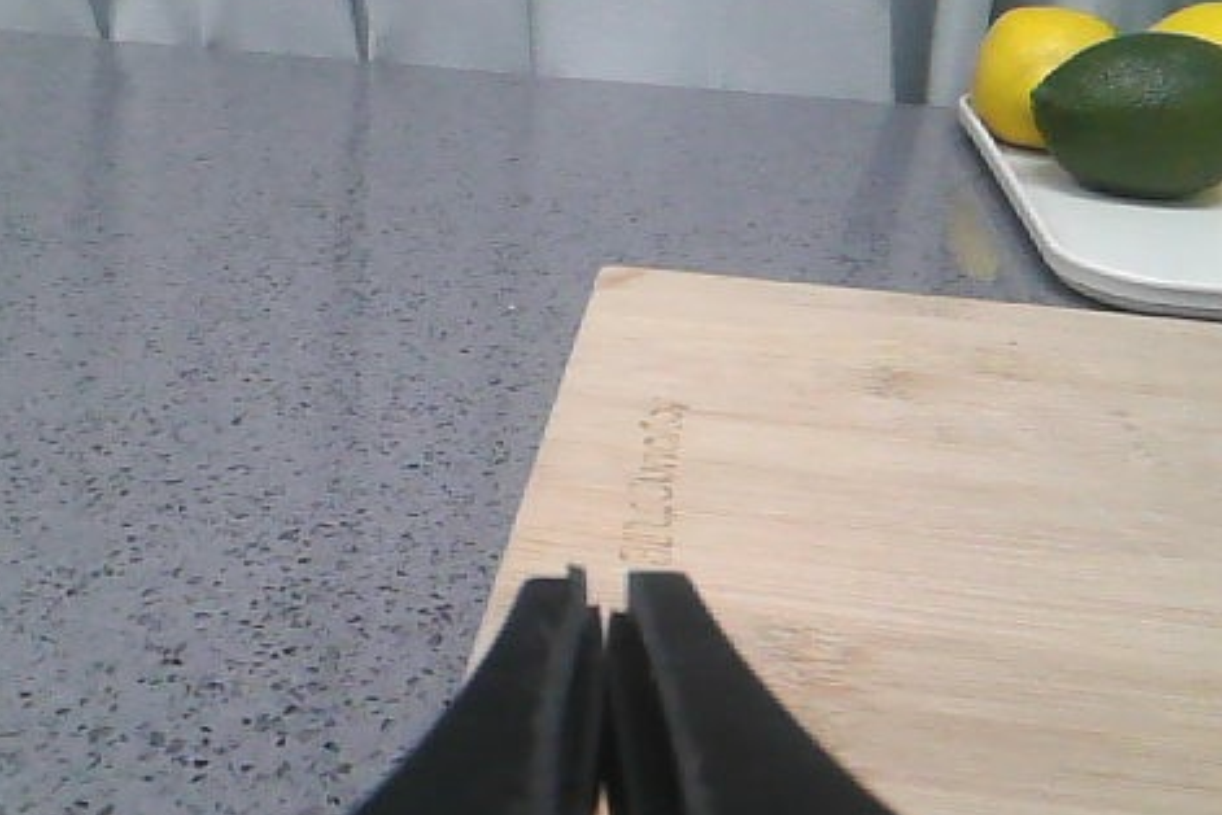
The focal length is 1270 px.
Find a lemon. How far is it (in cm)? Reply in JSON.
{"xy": [1031, 42], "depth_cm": 55.5}
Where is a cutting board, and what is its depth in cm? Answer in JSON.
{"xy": [1083, 574], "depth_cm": 24.5}
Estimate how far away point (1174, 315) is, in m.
0.408
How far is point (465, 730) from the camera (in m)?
0.090
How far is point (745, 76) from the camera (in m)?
0.667
